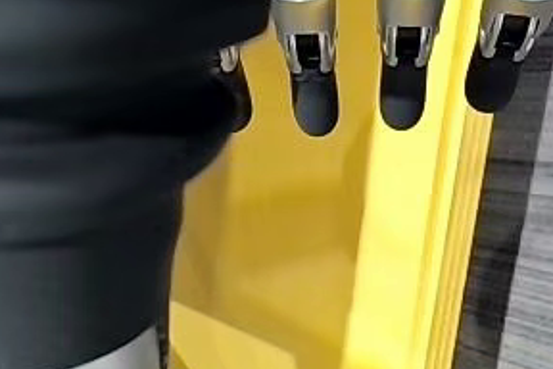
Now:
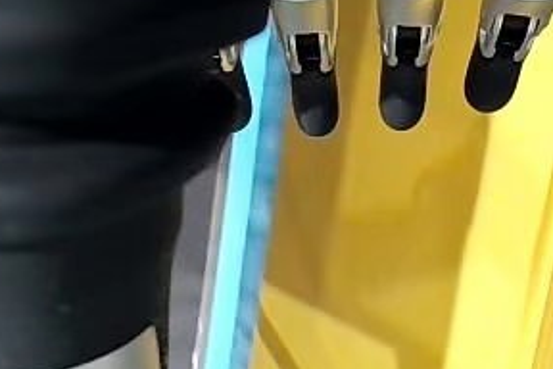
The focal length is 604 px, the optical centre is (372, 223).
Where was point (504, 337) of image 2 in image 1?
[396, 335]
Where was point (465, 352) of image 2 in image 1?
[361, 352]
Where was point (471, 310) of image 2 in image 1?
[365, 310]
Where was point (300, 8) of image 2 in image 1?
on the gripper
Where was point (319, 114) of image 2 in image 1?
on the gripper
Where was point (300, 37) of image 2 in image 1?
on the gripper
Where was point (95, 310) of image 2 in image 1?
on the gripper
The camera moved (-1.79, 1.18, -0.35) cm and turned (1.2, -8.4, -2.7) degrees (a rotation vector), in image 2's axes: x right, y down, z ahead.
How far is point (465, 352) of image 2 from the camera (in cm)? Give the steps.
Same point in image 1: (361, 352)
Lens distortion: small
With the camera's turn undone = (361, 352) rotated by (-1.2, 8.4, 2.7) degrees = (444, 368)
Parallax in x = 444 - 465 = -21 px
Pixels from centre = 444 - 372 = 72 px
Depth = (focal length * move right - pixels from centre * move ahead) / parallax = (604 * (-1.79) - 72 * (-0.35)) / (-21) = (-1081.16 - (-25.2)) / (-21) = -1055.96 / (-21) = 50.3 cm
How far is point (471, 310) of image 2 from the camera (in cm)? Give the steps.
Same point in image 1: (365, 310)
Lens distortion: small
With the camera's turn undone = (365, 310) rotated by (-1.2, 8.4, 2.7) degrees = (450, 325)
Parallax in x = 450 - 471 = -21 px
Pixels from centre = 450 - 372 = 78 px
Depth = (focal length * move right - pixels from centre * move ahead) / parallax = (604 * (-1.79) - 78 * (-0.35)) / (-21) = (-1081.16 - (-27.3)) / (-21) = -1053.86 / (-21) = 50.2 cm
